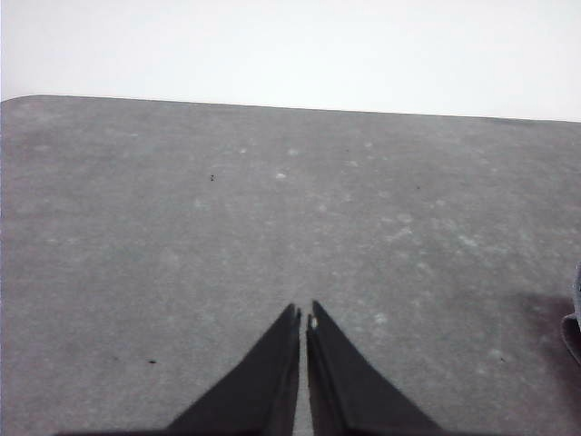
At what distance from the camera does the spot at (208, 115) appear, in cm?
About 65.0 cm

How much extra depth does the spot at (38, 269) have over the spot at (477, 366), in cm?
About 5.0 cm

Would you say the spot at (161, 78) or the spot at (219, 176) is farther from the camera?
The spot at (161, 78)

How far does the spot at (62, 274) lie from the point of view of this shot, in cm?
About 31.1 cm

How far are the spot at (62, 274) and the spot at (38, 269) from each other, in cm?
About 2.0 cm

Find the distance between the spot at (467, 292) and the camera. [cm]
About 32.6 cm

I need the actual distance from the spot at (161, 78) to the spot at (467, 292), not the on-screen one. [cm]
About 58.1 cm

